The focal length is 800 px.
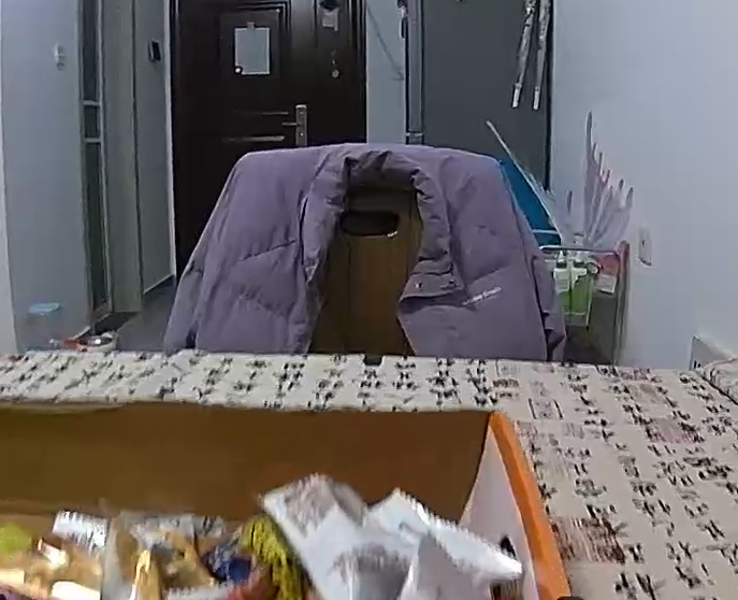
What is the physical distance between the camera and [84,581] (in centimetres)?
26.7

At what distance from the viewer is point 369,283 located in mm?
1264

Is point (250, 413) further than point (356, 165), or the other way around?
point (356, 165)

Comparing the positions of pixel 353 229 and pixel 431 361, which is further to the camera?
pixel 353 229

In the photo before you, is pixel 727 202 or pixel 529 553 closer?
pixel 529 553

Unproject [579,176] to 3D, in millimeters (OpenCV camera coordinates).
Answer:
(694, -415, 2563)

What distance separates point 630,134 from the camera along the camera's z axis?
2032 millimetres

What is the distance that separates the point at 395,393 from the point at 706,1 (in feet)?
4.233

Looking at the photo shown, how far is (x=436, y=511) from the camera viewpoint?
0.384 m

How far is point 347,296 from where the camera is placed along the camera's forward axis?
127.3 cm

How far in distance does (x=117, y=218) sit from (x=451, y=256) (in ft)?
10.277

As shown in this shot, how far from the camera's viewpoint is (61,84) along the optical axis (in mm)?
3166

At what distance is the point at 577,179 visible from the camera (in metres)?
2.598

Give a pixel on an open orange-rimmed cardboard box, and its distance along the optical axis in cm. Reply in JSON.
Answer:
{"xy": [530, 488], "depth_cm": 28.7}

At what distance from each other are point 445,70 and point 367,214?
1953 millimetres

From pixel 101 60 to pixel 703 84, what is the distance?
10.327 ft

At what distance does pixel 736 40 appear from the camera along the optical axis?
1340 millimetres

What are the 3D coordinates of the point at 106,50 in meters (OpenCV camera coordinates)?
(-1.311, -1.326, 3.851)
